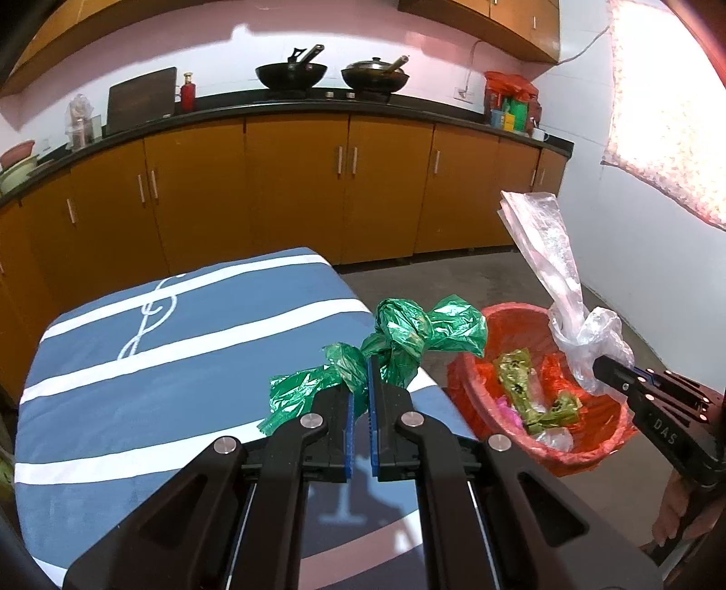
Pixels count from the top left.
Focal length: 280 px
distance from camera to the blue striped table @ (136, 363)?
=> The blue striped table @ (136, 363) sits about 24.8 centimeters away.
For the basket @ (468, 395) and the crumpled green plastic bag @ (404, 338), whose distance to the camera is larger?
=> The more distant is the basket.
Camera distance of the spot at pixel (240, 79)?
=> About 101.4 centimeters.
What distance is there between the spot at pixel (199, 338) and the crumpled green plastic bag @ (404, 338)?
=> Somewhere around 27.7 centimeters.
How far are the basket @ (468, 395) and the blue striped table @ (136, 363) from each other?
=> I'd say 38.8 centimeters.
From where this photo was taken, how far away is the spot at pixel (558, 383)?
=> I'd say 33.6 centimeters.
Compute the norm of the vector from the spot at pixel (462, 329) to the spot at pixel (402, 133).
=> Best guess: 108.9 centimeters.
